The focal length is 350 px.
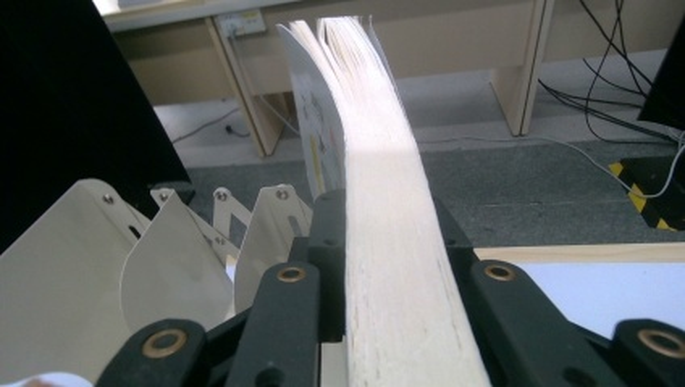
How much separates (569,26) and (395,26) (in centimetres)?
61.8

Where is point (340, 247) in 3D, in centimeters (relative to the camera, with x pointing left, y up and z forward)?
(0.0, -1.2, 7.8)

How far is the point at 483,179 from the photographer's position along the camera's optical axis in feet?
4.64

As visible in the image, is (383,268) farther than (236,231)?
No

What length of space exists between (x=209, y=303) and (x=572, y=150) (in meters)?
1.60

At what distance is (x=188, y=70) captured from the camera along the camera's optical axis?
1511mm

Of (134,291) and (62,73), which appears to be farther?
(62,73)

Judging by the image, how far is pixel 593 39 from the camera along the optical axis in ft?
4.11

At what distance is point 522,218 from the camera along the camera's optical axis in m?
1.24

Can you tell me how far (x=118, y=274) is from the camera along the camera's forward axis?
0.31 m

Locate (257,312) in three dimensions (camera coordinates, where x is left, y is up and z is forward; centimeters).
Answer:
(1.5, -2.1, 6.2)

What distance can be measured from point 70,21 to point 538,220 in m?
1.61

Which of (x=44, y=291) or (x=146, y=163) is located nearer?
(x=44, y=291)

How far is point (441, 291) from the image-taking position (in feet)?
0.23

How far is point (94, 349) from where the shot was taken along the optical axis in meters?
0.28

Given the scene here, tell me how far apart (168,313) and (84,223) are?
4.08 inches

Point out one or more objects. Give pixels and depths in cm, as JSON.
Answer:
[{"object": "white book", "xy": [388, 218], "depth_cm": 8.2}]

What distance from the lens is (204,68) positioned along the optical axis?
4.918ft
